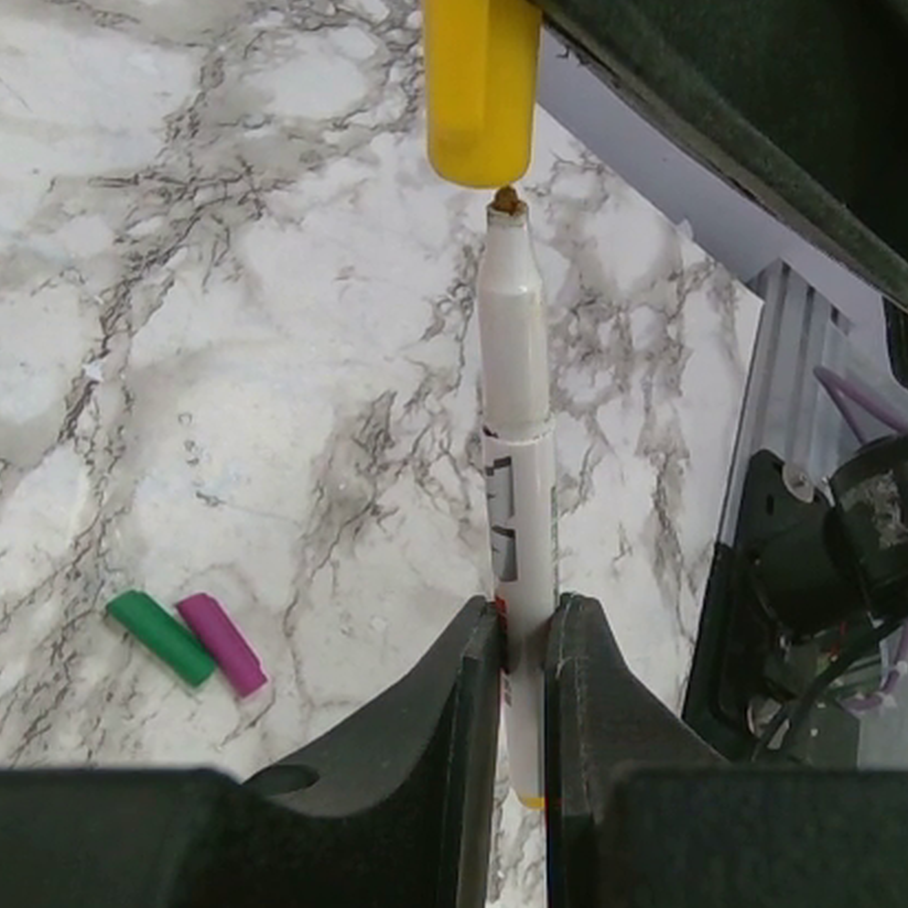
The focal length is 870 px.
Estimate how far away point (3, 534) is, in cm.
29.2
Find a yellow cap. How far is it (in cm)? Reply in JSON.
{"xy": [481, 25], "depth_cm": 7.6}
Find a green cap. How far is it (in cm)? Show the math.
Position in the image: (133, 609)
Edge pixels: (120, 598), (210, 675)
Size in pixels = sqrt((210 - 120)^2 + (675 - 598)^2) = 118 px
Real size: about 4.1 cm
Distance from the camera = focal length * real size / size in pixels = 870 * 4.1 / 118 = 30.2 cm
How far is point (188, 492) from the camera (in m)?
0.337
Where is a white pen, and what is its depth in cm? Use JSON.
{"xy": [521, 455], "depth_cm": 11.8}
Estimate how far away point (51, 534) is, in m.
0.301
